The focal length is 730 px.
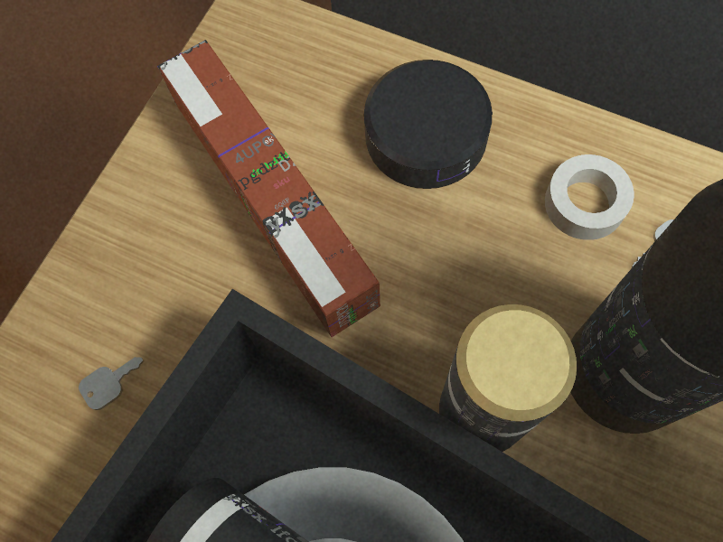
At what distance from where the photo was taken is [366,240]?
491mm

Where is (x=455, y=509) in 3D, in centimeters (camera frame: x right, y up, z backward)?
(5.4, -13.8, -42.6)

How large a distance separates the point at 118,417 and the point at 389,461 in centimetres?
17.0

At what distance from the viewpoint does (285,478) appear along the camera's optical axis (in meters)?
0.416

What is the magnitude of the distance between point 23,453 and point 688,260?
390 mm

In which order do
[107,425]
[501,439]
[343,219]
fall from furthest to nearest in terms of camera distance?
[343,219] > [107,425] > [501,439]

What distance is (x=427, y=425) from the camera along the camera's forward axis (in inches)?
14.65

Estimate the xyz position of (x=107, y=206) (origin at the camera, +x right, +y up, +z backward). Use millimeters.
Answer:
(-175, 45, -507)

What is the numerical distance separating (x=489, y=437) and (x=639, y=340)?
0.090 meters

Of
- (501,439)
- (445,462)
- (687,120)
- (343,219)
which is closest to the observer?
(501,439)

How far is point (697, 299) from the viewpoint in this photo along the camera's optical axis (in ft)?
0.890

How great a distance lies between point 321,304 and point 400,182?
11.9 centimetres

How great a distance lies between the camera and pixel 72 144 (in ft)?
4.978

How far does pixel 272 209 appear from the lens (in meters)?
0.449

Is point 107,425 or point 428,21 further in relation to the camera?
point 428,21

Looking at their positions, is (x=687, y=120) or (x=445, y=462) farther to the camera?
(x=687, y=120)

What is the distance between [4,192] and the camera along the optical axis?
148.4cm

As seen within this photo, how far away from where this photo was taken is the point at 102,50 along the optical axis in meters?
1.599

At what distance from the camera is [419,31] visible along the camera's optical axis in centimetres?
79.9

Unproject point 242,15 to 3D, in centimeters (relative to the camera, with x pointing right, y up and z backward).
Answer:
(-9.1, 19.5, -56.0)

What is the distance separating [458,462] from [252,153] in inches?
8.89

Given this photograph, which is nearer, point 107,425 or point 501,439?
point 501,439

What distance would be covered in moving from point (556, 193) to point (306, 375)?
19.9cm
